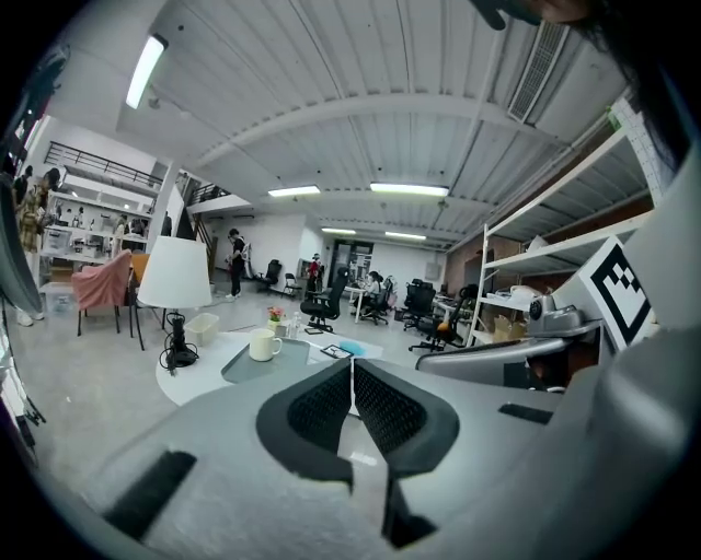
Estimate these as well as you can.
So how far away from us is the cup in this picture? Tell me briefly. About 0.47 metres from the camera.
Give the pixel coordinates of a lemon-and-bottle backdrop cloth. This image doesn't seem to have a lemon-and-bottle backdrop cloth in it.
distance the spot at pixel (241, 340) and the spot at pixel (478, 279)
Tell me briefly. Approximately 3.17 metres.
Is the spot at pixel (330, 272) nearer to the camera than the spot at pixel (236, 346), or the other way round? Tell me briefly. Should be the spot at pixel (236, 346).
